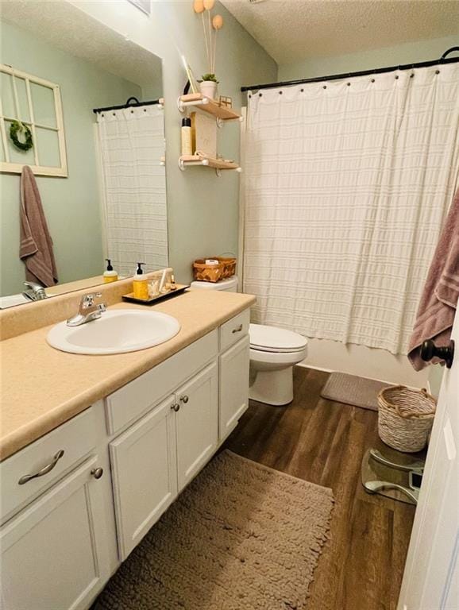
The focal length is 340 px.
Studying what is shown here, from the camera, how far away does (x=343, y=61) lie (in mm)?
2812

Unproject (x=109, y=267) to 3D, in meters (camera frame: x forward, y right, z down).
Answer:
(1.62, -0.56, -0.18)

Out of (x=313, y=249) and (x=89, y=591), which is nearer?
(x=89, y=591)

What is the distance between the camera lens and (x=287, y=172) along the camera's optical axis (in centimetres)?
258

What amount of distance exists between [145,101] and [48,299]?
1067mm

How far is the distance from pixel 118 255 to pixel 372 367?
2048 mm

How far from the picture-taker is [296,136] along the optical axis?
2.50 metres

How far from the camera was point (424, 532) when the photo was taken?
833mm

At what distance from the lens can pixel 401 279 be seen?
2387mm

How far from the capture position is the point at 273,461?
5.95 feet

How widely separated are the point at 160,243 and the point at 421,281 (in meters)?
1.75

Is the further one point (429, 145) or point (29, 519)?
point (429, 145)

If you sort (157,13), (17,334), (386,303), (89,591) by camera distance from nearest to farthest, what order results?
(89,591)
(17,334)
(157,13)
(386,303)

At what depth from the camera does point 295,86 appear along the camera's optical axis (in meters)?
2.42

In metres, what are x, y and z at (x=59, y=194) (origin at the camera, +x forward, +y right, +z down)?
(1.32, -0.65, -0.42)

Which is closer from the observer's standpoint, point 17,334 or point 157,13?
point 17,334

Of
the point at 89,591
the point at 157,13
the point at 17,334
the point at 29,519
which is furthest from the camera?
the point at 157,13

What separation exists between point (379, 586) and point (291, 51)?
11.1ft

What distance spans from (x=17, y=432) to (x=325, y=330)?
93.1 inches

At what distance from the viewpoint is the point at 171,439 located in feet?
4.10

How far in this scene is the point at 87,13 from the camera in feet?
4.42

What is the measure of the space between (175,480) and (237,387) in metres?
0.59

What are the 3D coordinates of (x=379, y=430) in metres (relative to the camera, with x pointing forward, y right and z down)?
(1.95, 0.85, 0.71)
